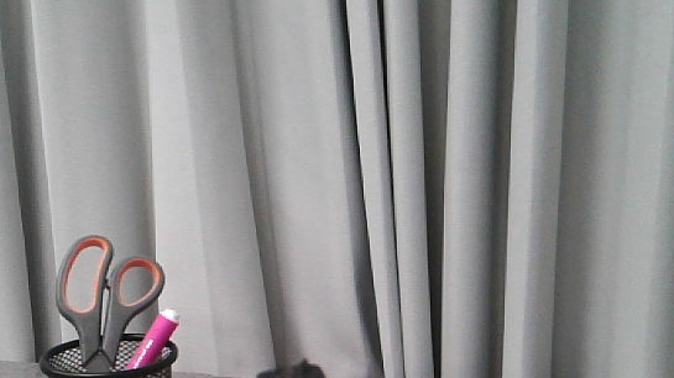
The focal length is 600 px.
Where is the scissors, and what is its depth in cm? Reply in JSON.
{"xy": [98, 347], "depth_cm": 44.5}
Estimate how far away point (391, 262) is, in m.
0.62
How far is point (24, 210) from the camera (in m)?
0.70
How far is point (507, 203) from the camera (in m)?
0.61
